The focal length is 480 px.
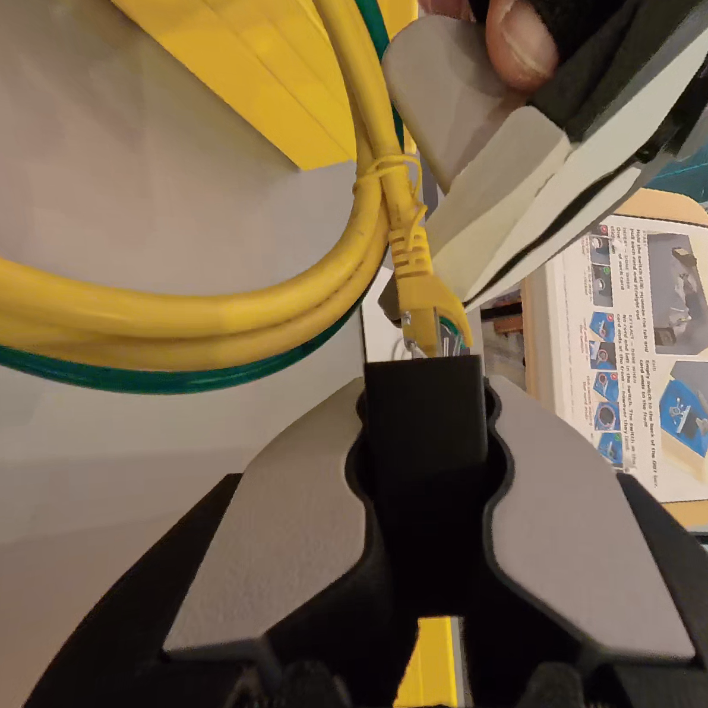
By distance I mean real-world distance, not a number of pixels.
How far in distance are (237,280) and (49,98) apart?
0.420ft

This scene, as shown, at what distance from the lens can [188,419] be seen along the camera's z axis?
1.013 feet

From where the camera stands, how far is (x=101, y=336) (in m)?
0.076

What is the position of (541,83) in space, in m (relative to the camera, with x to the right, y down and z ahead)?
(0.043, -0.059, 0.110)

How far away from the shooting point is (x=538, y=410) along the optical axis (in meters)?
0.104

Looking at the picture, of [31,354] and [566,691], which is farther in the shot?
[31,354]

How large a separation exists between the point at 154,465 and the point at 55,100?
7.50 inches

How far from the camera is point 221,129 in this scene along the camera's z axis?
14.85 inches

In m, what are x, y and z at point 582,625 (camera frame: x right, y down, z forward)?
(0.031, 0.037, 0.057)

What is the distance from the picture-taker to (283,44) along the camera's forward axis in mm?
324

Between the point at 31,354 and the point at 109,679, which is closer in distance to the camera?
the point at 109,679

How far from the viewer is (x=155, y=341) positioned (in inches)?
3.21

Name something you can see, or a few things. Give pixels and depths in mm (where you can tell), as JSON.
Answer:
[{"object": "green cord", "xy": [124, 381]}, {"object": "printed sheet", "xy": [679, 356], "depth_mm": 438}]

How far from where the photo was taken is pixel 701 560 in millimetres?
63

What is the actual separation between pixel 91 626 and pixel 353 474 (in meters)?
0.045

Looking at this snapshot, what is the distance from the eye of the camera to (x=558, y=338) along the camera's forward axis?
40.2 centimetres

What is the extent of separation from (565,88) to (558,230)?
1.75 inches
